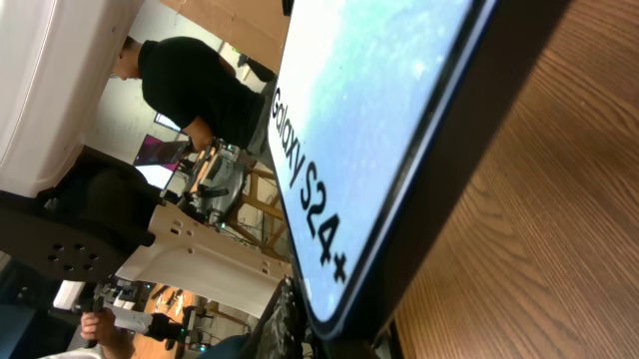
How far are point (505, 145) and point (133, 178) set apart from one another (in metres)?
0.44

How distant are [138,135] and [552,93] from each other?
341.0 centimetres

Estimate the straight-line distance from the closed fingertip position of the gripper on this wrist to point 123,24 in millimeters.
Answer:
199

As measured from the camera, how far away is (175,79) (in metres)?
1.32

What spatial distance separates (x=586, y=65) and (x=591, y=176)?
0.470 feet

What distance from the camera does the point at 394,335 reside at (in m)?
0.45

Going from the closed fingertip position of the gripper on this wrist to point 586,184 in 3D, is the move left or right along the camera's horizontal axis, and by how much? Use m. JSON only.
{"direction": "right", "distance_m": 0.276}

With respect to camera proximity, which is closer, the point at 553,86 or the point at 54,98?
the point at 54,98

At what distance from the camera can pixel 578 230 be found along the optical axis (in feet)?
1.04

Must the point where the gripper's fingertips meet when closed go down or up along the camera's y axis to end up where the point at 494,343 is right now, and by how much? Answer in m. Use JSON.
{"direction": "down", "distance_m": 0.142}

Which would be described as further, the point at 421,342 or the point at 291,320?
the point at 421,342

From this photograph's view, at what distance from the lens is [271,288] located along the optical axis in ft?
1.13

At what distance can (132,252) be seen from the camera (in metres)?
0.26

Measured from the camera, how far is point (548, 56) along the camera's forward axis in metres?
0.42

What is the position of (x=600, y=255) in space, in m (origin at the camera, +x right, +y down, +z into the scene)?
(0.262, 0.072, 0.296)

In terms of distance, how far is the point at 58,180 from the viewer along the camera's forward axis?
9.03 inches

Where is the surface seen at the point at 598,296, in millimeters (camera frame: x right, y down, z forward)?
(252, 106, 286)

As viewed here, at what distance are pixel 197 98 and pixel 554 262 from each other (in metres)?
1.36

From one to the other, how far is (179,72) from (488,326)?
4.526ft

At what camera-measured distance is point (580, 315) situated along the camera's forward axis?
0.29 metres

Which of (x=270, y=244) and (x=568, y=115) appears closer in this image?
(x=568, y=115)

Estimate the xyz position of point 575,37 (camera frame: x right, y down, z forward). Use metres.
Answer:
(0.324, -0.176, 0.401)

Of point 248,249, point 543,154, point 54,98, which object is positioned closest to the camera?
point 54,98

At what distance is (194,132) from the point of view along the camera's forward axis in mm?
1384

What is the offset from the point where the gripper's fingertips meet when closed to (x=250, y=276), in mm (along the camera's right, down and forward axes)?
(-68, 66, 236)

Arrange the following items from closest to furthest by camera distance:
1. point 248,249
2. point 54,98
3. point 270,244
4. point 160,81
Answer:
1. point 54,98
2. point 248,249
3. point 160,81
4. point 270,244

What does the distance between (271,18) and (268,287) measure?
559 mm
